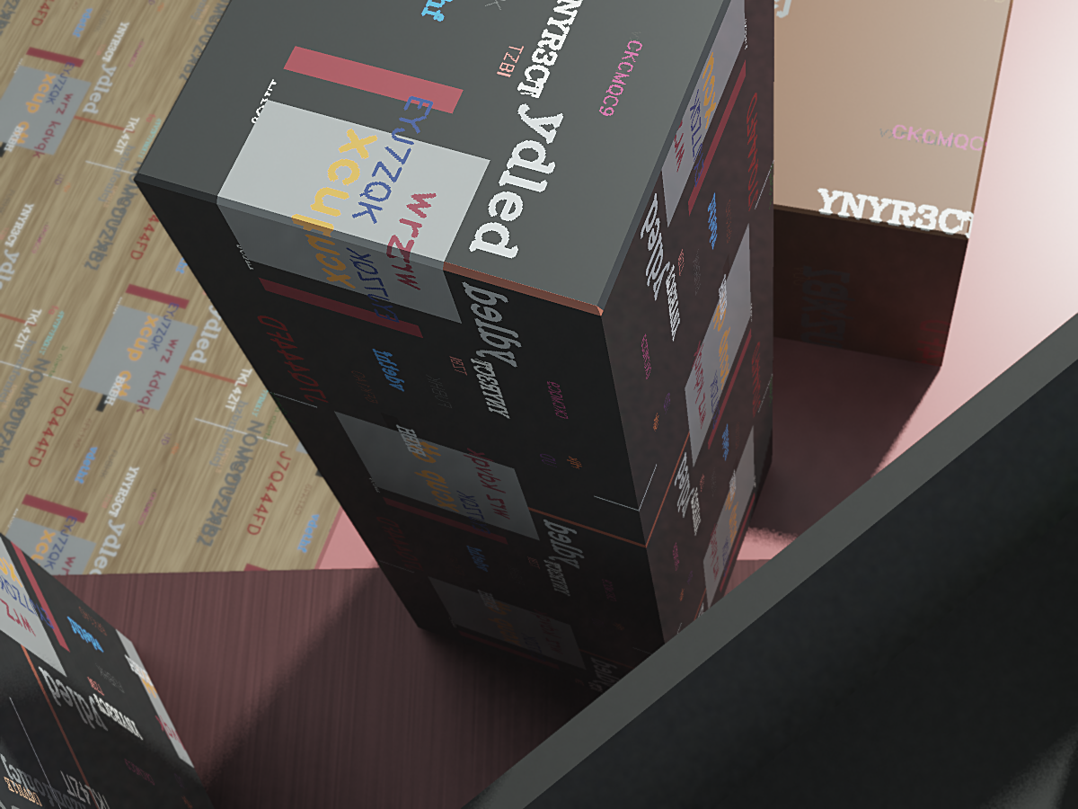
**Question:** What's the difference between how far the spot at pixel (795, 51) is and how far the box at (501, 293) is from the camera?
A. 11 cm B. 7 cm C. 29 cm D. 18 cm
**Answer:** D

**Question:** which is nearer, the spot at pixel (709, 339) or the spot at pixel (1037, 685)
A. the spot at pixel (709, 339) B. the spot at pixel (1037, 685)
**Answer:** A

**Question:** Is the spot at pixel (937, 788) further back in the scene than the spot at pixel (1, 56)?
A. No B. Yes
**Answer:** A

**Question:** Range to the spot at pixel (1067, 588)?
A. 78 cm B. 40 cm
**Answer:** B

